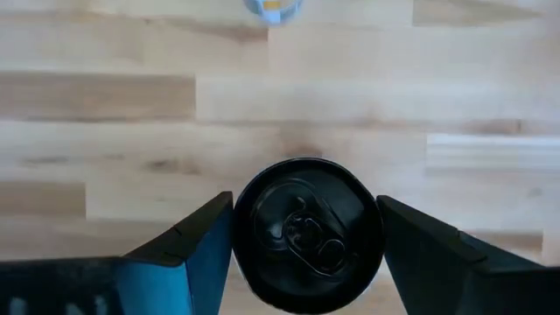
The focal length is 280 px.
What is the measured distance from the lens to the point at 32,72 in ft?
0.82

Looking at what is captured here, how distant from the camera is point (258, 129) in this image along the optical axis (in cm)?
25.5

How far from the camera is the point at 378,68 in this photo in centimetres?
25.1

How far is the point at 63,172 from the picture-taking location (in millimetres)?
257

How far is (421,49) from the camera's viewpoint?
250 millimetres

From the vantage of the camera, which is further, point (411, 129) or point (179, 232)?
point (411, 129)

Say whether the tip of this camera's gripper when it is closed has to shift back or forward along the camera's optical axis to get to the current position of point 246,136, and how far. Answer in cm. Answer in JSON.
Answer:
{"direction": "forward", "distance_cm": 14.6}

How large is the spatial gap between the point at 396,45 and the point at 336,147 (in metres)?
0.10

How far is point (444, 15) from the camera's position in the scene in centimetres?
24.8

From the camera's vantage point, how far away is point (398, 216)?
8.7 cm

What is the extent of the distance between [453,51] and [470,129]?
72 mm

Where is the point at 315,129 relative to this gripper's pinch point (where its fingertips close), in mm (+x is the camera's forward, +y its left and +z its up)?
(146, -16, 44)

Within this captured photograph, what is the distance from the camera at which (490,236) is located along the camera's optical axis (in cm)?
26.1

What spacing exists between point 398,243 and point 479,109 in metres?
0.23

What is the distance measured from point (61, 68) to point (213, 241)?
269 millimetres

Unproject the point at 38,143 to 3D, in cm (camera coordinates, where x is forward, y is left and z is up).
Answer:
(25.5, 22.4, 1.2)

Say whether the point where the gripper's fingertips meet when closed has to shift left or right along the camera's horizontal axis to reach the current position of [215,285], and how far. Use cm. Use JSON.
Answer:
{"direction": "left", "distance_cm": 3.1}

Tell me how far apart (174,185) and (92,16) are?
166 millimetres

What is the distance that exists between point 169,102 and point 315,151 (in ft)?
0.45

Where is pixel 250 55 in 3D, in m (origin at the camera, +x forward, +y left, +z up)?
(0.250, 0.031, 0.090)

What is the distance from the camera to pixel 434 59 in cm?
25.0

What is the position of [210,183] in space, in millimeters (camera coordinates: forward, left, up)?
(258, 68, -24)

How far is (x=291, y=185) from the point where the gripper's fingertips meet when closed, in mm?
17

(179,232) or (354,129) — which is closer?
(179,232)
